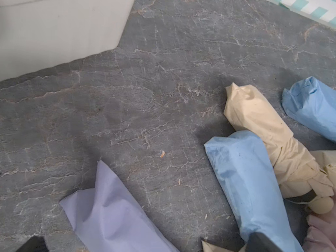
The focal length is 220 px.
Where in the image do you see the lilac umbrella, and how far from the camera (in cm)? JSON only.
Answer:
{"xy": [133, 251], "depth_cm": 18.9}

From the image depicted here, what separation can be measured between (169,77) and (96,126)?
12.8 centimetres

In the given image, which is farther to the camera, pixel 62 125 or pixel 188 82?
pixel 188 82

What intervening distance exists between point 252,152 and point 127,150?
0.501ft

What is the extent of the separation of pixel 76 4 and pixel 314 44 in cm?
50.2

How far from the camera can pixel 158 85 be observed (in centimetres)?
31.0

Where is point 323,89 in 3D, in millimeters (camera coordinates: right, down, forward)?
(238, -53, 371)

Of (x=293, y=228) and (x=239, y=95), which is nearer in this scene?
(x=239, y=95)

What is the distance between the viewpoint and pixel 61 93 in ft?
0.82

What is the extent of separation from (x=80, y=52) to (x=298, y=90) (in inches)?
13.42

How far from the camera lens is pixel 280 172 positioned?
31.0 cm

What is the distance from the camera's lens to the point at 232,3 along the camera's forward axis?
0.43m

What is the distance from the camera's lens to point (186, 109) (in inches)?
12.54

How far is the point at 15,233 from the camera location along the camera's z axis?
19.6cm

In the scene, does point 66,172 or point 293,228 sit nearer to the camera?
point 66,172

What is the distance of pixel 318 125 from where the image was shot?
1.260ft

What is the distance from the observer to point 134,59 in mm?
305

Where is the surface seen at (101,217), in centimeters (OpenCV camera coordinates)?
(-5.8, 7.3, 18.3)
